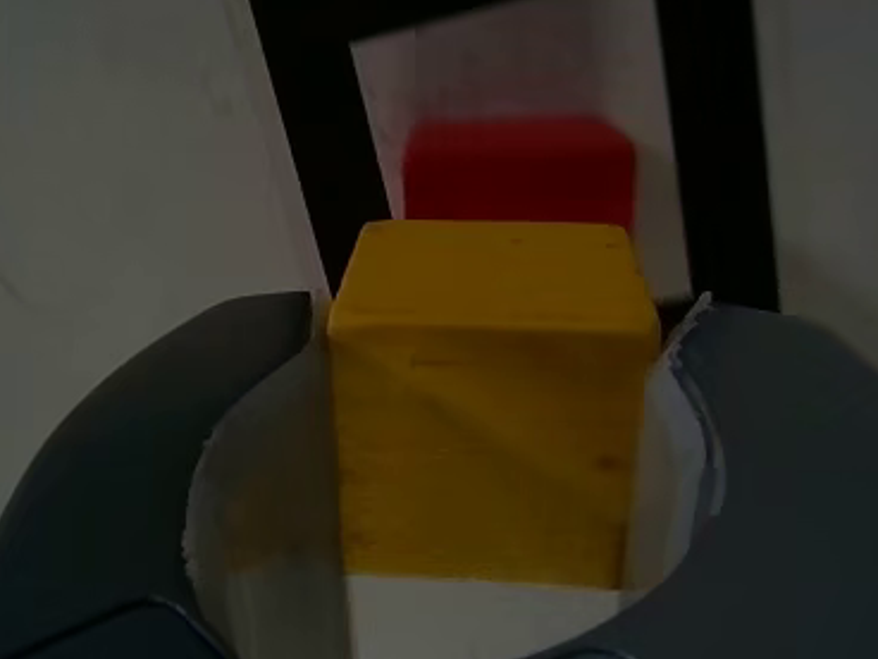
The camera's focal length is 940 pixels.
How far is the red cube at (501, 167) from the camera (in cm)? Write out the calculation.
True span: about 4.9 cm
Edges: (404, 160), (635, 177)
Span in pixels = sqrt((635 - 404)^2 + (177 - 160)^2) = 232 px
Distance = focal length * true span / span in pixels = 940 * 4.9 / 232 = 19.9 cm
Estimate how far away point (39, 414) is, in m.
0.241
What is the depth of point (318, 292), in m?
0.218
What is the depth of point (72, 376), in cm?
23.5
